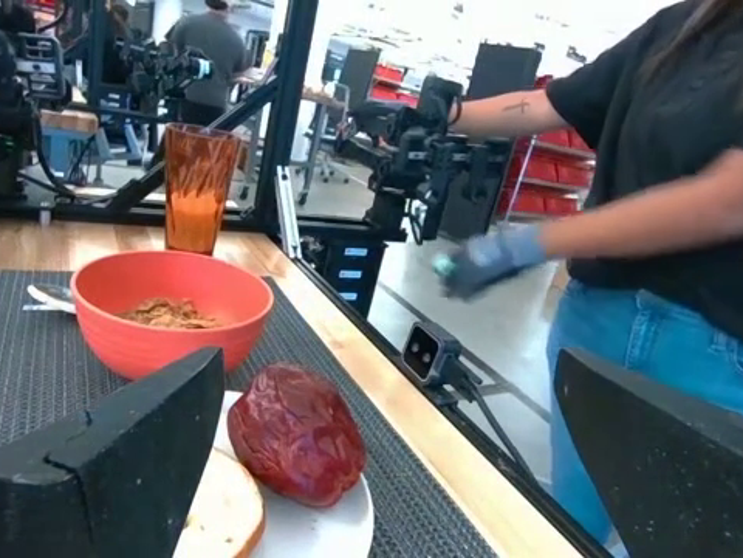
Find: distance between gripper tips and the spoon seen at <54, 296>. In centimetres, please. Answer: 44.1 cm
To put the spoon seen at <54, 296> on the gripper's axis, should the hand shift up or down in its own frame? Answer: down
